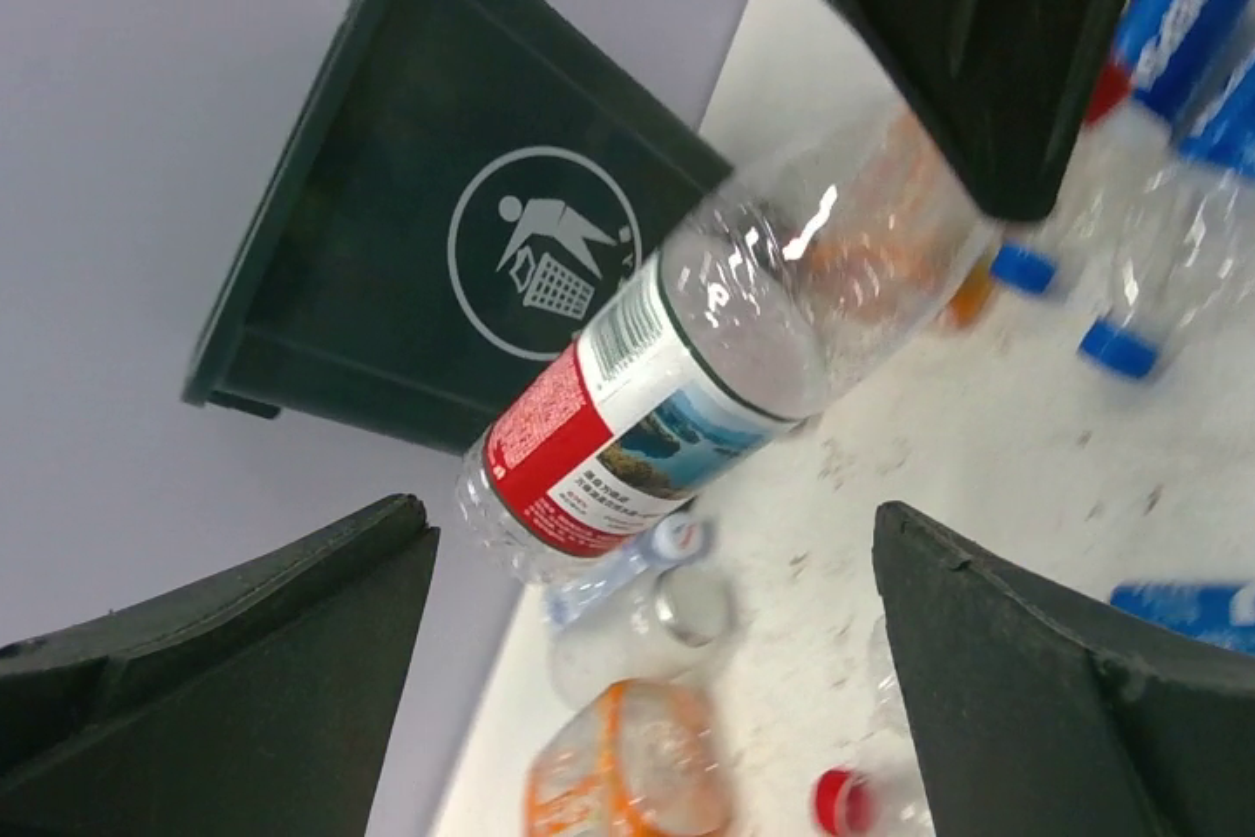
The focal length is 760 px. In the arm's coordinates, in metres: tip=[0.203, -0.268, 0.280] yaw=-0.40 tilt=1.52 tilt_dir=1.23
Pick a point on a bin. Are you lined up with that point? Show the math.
Bin: pixel (490, 175)
Spot straight below the gripper: (1169, 734)
Error right in the image ≈ -0.179 m
Error up in the image ≈ 0.299 m
Image right, in the arm's axes = (cos(yaw), sin(yaw)) = (cos(-0.40), sin(-0.40)) = (0.921, -0.389)
Image up, in the arm's axes = (-sin(yaw), cos(yaw)) = (0.389, 0.921)
Move = error right × image right + error up × image up = -0.179 × (0.921, -0.389) + 0.299 × (0.389, 0.921) = (-0.049, 0.345) m
Goal = tip + move = (0.203, -0.268) + (-0.049, 0.345) = (0.154, 0.077) m
Distance to move = √((-0.049)² + 0.345²) = 0.348 m
Lined up (within 0.02 m)? 0.348 ≥ 0.02, so no
